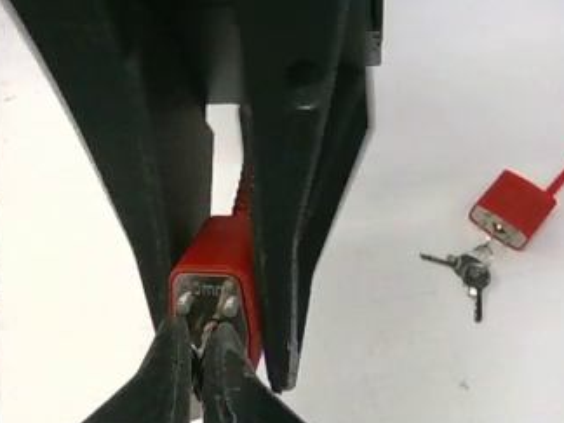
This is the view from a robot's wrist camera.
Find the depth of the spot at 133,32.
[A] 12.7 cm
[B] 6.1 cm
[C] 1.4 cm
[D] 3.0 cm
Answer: [A] 12.7 cm
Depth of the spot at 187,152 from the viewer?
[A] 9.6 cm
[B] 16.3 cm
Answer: [B] 16.3 cm
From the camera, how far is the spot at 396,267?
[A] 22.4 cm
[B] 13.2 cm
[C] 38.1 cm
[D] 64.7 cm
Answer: [C] 38.1 cm
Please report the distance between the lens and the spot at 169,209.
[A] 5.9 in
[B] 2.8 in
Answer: [A] 5.9 in
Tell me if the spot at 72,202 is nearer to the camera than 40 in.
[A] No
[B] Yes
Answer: [B] Yes
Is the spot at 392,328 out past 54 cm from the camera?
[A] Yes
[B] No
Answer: [B] No
